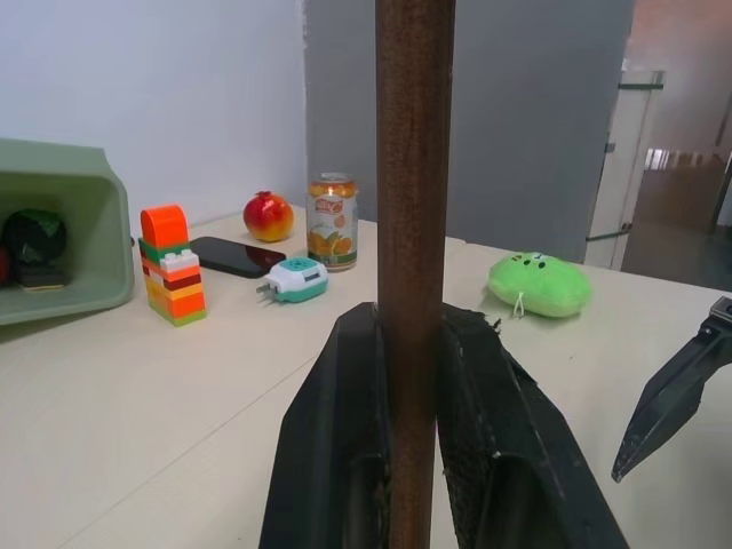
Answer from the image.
Report the point-to-point distance between the point at 342,291 and the point at 341,225. (Unit: cm)
8.2 cm

Is the point at 63,237 less than 20 cm from the camera?
no

For this image, determine the depth of the point at 328,208. (Unit: cm)
53.1 cm

How far would I have to move to get from the point at 388,299 to the point at 328,208 in a straight line in cm?
45.9 cm

camera to the point at 341,225 distance pls
(Unit: cm)
54.0 cm

Could you estimate how far the point at 420,236 is from the camera in cm?
7.8 cm

Estimate depth: the point at 418,394. (Unit: cm)
8.6 cm

the depth at the point at 388,299 in cm?
8.3 cm

